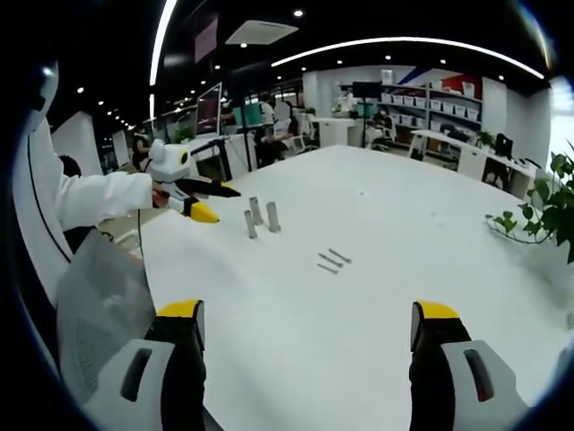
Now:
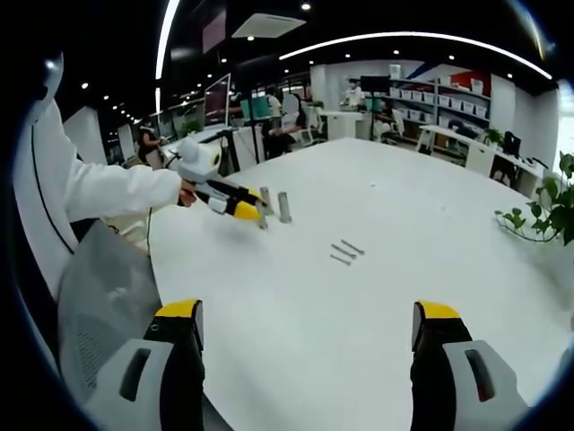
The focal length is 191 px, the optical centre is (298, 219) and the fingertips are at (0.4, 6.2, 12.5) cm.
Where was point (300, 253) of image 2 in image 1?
[289, 262]
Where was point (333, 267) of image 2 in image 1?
[321, 276]
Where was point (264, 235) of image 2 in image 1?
[253, 244]
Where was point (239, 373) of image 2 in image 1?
[239, 375]
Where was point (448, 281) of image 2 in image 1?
[440, 284]
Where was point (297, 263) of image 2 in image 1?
[285, 271]
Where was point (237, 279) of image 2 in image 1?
[228, 287]
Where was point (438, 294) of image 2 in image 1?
[433, 296]
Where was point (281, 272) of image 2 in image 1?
[270, 280]
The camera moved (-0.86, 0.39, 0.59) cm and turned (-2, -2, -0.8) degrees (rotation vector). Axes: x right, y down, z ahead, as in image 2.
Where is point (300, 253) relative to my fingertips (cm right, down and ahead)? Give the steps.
Match in image 1: (289, 262)
Lens distortion: small
Without the rotation = (289, 262) rotated by (2, 2, 0.8) degrees = (295, 255)
Shift in x = 295 − 300 = -5 px, too small to triangulate
Depth ≈ 32.9 cm
Right of the camera = (x − centre x) × depth ÷ focal length = (300 − 298) × 32.9 ÷ 191 = 0.3 cm
Down from the camera = (y − centre y) × depth ÷ focal length = (253 − 219) × 32.9 ÷ 191 = 5.9 cm
Offset = (right, down, depth) − fingertips = (0.3, 5.9, 32.9) − (0.4, 6.2, 12.5) = (-0.1, -0.3, 20.4) cm
Between the fingers? no
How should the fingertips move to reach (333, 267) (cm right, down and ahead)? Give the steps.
Match in image 1: (321, 276)
Lens distortion: small
Without the rotation = (321, 276) rotated by (2, 2, 0.8) degrees = (327, 269)
Shift in x = 327 − 333 = -6 px, too small to triangulate
Depth ≈ 29.5 cm
Right of the camera ≈ 5.6 cm
Down from the camera ≈ 7.7 cm
Offset = (right, down, depth) − fingertips = (5.6, 7.7, 29.5) − (0.4, 6.2, 12.5) = (5.2, 1.5, 17.0) cm
Between the fingers? no
